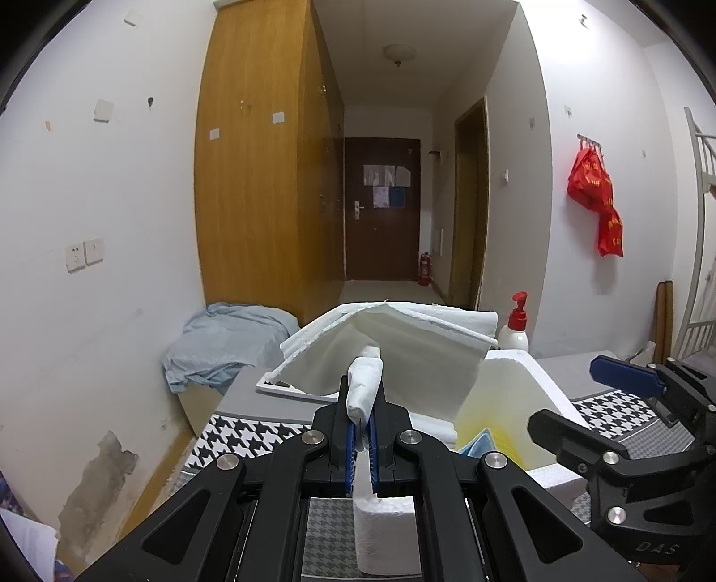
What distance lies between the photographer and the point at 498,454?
6.6cm

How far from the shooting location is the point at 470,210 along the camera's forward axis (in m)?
2.433

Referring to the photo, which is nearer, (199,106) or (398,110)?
(199,106)

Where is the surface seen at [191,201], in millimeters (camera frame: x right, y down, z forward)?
(-883, -579, 1164)

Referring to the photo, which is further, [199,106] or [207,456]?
[199,106]

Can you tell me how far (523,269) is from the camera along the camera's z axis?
1404 millimetres

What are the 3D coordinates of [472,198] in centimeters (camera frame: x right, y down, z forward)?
(109.7, -111.3, 238.1)

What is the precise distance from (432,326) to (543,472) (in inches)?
4.78

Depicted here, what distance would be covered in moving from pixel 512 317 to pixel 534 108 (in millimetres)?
1491

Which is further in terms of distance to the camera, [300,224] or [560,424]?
[300,224]

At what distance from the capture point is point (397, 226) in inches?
142.79

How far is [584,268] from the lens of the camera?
3.755 feet

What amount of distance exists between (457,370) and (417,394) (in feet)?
0.072

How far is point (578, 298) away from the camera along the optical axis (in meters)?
1.208

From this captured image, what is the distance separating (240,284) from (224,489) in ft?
4.762

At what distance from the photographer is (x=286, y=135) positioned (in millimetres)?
1082

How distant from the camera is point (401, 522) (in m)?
0.114

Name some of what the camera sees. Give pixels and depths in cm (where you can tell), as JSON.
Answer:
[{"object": "white foam lid", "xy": [403, 354], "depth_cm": 12.0}, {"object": "white remote", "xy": [291, 387]}]
